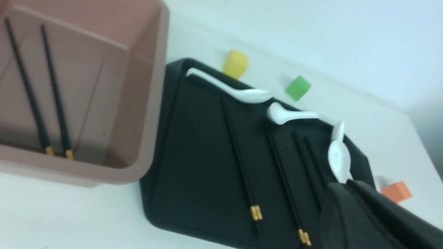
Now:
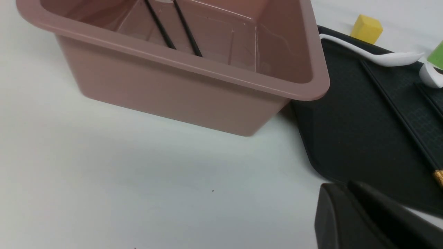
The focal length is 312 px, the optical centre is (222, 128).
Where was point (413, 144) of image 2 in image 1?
[242, 180]
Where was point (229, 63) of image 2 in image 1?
[91, 102]
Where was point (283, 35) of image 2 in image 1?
[139, 89]
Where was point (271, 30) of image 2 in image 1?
[135, 74]
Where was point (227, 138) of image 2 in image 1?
[72, 189]
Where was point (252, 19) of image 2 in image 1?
[127, 48]
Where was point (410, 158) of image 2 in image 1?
[236, 194]
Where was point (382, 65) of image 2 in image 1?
[241, 101]
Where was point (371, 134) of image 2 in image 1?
[209, 173]
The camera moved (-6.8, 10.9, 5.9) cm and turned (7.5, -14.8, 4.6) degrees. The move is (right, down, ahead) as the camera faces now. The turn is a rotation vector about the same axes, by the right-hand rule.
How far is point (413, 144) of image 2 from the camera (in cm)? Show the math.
In image 1: (242, 180)
Lens distortion: small
Without the rotation = (242, 180) rotated by (-7.5, 14.8, -4.6) degrees = (335, 222)
Disparity in x = 335 - 413 = -78 px
Pixels from centre = 335 - 222 = 113 px
Depth = (focal length × move right - pixels from centre × move ahead) / disparity = (312 × (-6.8) - 113 × 5.9) / (-78) = (-2121.6 - 666.7) / (-78) = -2788.3 / (-78) = 35.7 cm
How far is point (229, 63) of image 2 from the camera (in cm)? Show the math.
In image 1: (91, 102)
Lens distortion: small
Without the rotation = (91, 102) rotated by (-7.5, 14.8, -4.6) degrees = (178, 150)
Disparity in y = 150 - 63 = 87 px
Pixels from centre = 150 - 128 = 22 px
Depth = (focal length × move down - pixels from centre × move ahead) / disparity = (312 × 10.9 - 22 × 5.9) / 87 = (3400.8 - 129.8) / 87 = 3271 / 87 = 37.6 cm
